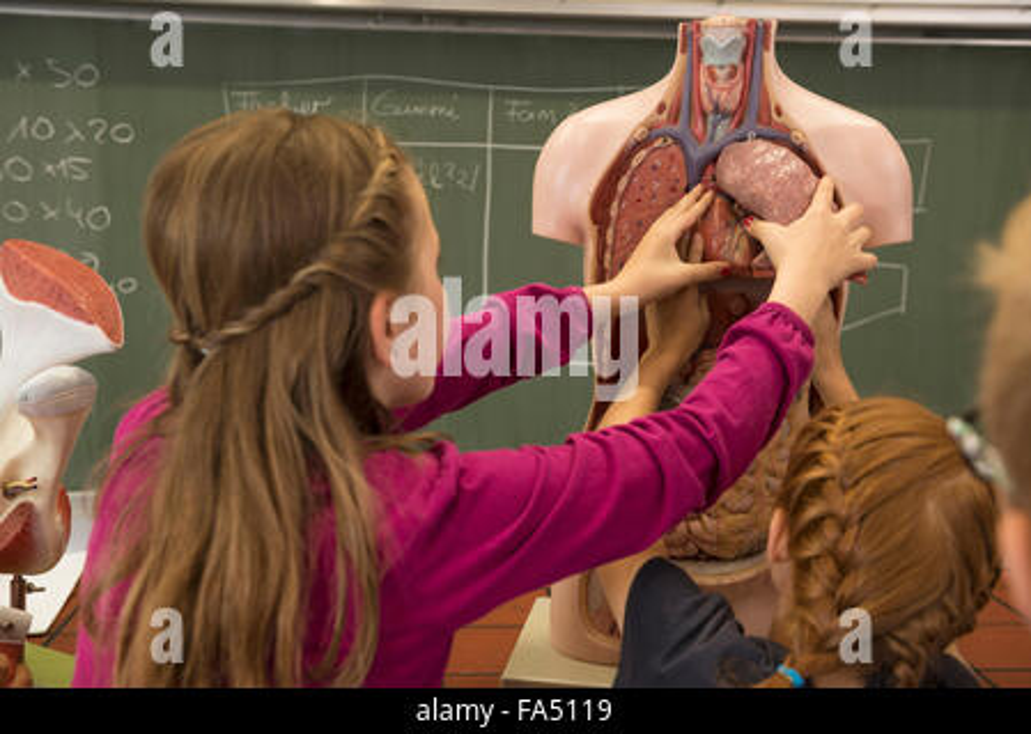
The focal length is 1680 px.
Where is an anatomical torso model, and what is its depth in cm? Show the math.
Pixel: (749, 177)
Opposite edges: (611, 659), (745, 21)
Apparent span = sqrt((745 - 611)**2 + (659 - 21)**2) = 652 px
Actual span ~ 82.2 cm
Distance from the camera = focal length * actual span / apparent span = 1680 * 82.2 / 652 = 211.8 cm
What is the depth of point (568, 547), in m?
1.566
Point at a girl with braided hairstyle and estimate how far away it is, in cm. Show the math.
Pixel: (336, 420)
Opposite edges: (102, 496), (873, 262)
Apparent span = sqrt((873 - 102)**2 + (496 - 262)**2) = 806 px
Actual span ~ 73.0 cm
Distance from the camera = focal length * actual span / apparent span = 1680 * 73.0 / 806 = 152.2 cm
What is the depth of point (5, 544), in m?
2.285
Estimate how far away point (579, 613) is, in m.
2.327
